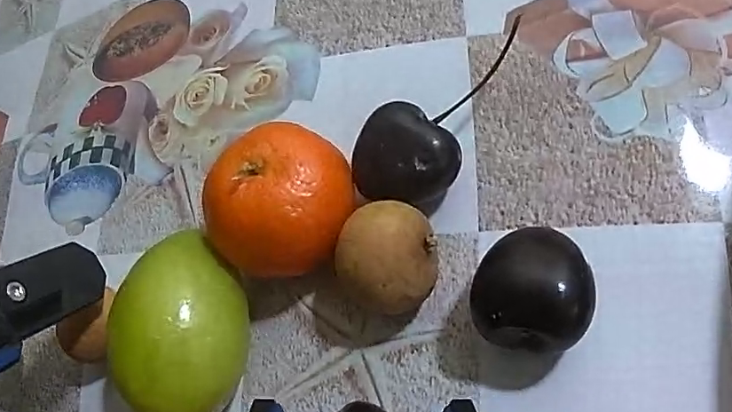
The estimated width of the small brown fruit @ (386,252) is 24 mm.
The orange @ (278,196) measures 36 mm across.
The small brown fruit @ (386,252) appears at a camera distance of 123 mm.
